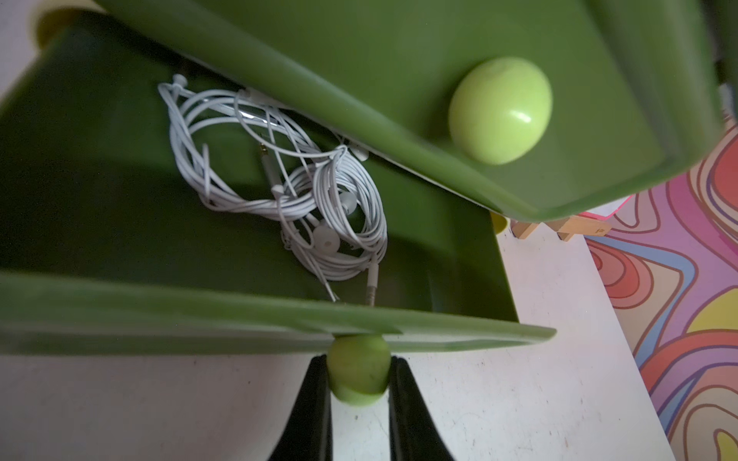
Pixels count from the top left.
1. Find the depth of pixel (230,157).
5 inches
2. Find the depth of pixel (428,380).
7 inches
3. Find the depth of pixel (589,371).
12 inches
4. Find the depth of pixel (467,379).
7 inches
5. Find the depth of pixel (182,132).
4 inches
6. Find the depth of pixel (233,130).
5 inches
